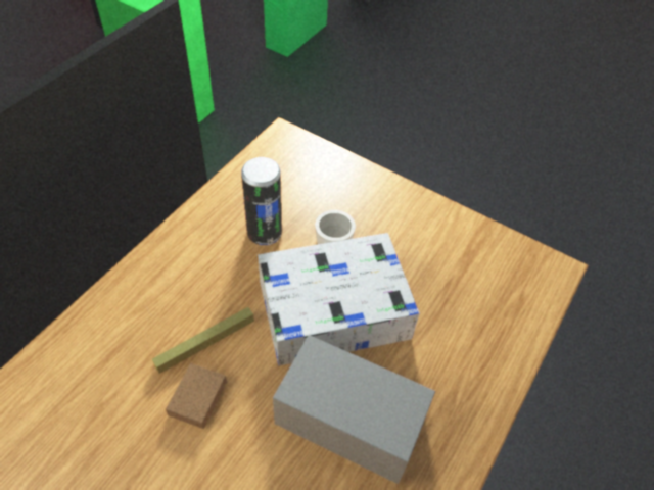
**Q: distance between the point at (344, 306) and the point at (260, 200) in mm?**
185

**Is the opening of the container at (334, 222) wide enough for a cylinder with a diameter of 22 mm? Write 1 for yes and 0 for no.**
1

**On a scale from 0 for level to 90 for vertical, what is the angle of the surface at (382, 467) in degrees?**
90

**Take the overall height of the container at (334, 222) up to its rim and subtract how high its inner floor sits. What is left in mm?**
28

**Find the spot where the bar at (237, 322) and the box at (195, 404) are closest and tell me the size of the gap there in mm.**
18

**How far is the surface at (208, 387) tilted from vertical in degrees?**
90

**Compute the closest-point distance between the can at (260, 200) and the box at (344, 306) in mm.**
60

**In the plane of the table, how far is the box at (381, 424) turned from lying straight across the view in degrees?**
25

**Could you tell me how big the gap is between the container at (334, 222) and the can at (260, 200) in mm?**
49

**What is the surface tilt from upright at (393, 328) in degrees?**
0

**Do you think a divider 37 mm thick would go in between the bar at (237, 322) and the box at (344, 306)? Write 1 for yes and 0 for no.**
0

